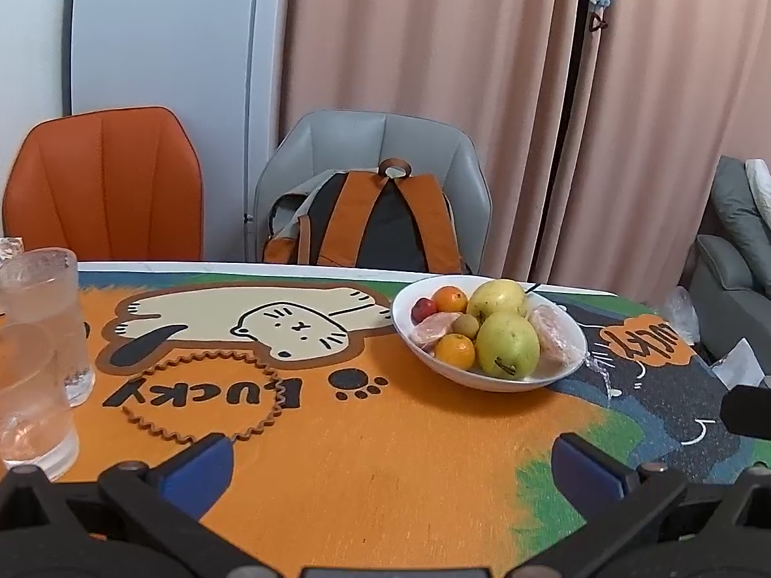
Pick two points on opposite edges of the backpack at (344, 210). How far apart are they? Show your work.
Physical size ≈ 34.0 cm
Edge pixels: (272, 206), (452, 218)
Size in pixels = √((452 - 272)² + (218 - 206)²) = 180 px
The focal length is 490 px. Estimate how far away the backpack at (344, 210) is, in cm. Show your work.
Distance from the camera = focal length · physical size / size in pixels = 490 · 34.0 / 180 = 92.6 cm
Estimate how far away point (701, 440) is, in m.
0.416
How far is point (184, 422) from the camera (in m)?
0.366
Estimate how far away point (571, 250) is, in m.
1.821
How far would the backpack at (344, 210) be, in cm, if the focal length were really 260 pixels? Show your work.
Distance from the camera = focal length · physical size / size in pixels = 260 · 34.0 / 180 = 49.1 cm
